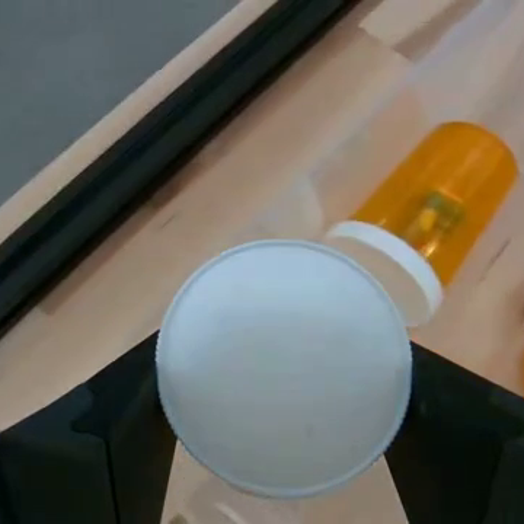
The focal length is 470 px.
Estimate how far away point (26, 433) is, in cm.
6.1
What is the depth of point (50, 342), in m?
0.175
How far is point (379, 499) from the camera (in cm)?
15.8
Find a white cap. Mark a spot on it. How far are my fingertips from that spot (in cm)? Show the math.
Where the fingertips would meet: at (278, 349), depth ≈ 11.0 cm
White cap: at (284, 354), depth ≈ 7.9 cm
Forward = object depth − fingertip depth = 7.9 − 11.0 = -3.1 cm
Right of the fingertips ≈ -0.2 cm
Down from the fingertips ≈ -0.5 cm
Straight-line distance = √(forward² + right² + down²) = √((-3.1)² + (-0.2)² + (-0.5)²) = 3.1 cm
